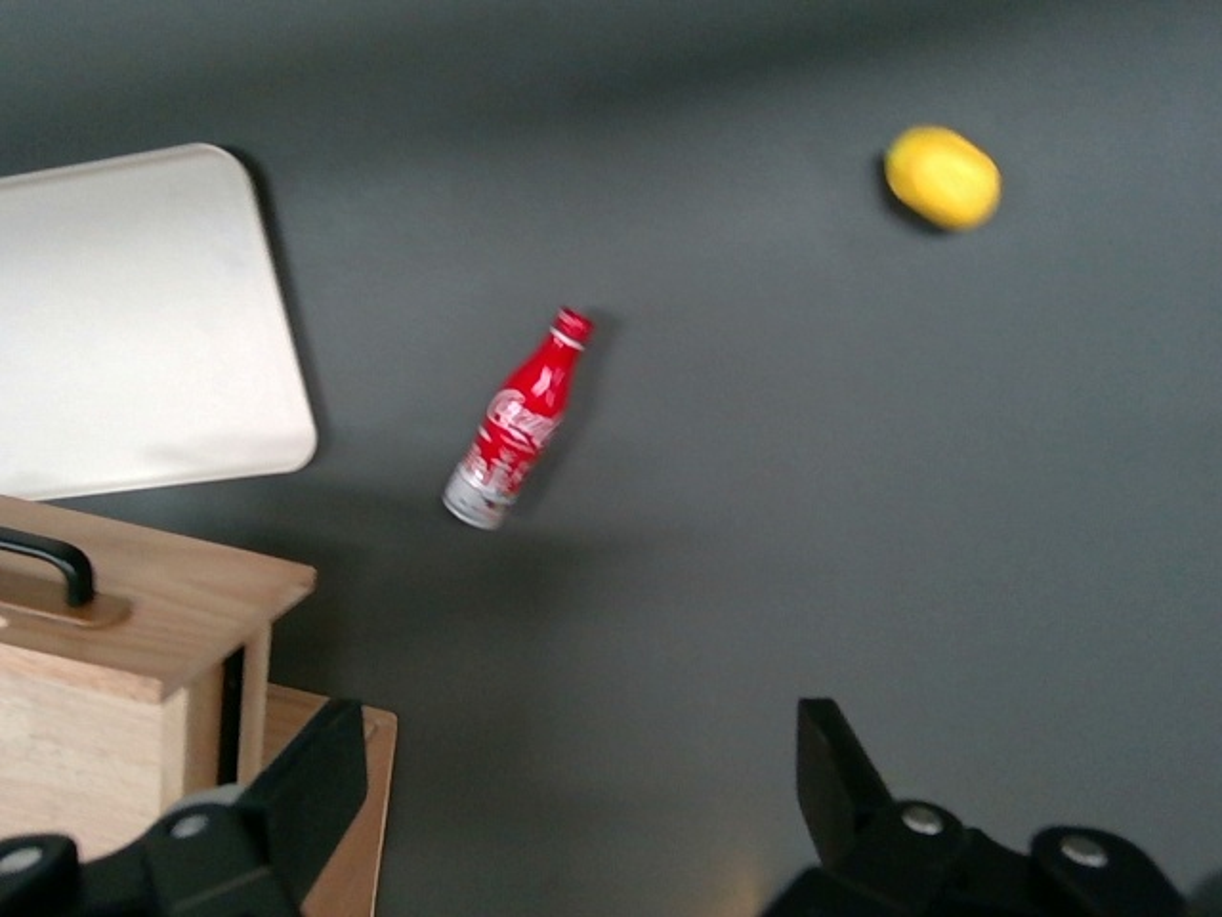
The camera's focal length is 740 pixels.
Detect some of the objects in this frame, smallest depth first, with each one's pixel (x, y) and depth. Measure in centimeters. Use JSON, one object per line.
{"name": "yellow lemon", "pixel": [936, 172], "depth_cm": 50.4}
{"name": "red coca-cola bottle", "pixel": [529, 405], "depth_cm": 54.9}
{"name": "white tray", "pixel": [146, 339], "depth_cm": 59.5}

